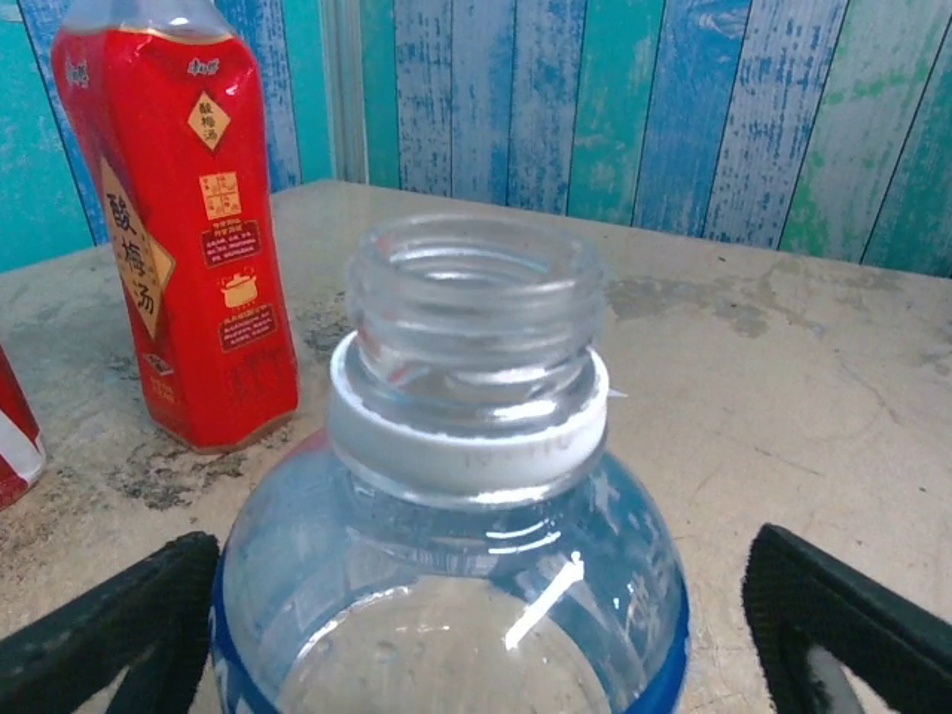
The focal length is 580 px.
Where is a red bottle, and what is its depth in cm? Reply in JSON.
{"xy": [156, 78], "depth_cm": 19.6}
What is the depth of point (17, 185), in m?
0.462
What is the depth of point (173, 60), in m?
0.199
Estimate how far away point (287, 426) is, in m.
0.292
